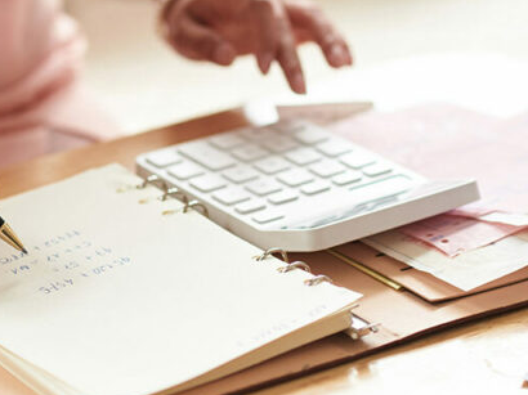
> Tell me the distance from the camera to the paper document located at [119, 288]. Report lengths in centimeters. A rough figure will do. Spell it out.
Seventy-five centimetres
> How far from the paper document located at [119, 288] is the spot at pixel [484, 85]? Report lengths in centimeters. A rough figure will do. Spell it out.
Thirty-three centimetres
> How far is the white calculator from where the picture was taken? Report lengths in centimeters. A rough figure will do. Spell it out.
Eighty-three centimetres
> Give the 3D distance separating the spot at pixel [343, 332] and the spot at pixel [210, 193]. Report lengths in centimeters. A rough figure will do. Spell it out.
Twelve centimetres
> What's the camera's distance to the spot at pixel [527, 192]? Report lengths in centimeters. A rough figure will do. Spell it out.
Eighty-two centimetres
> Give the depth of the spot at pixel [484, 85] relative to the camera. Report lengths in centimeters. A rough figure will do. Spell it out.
One hundred centimetres
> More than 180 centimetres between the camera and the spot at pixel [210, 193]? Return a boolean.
False
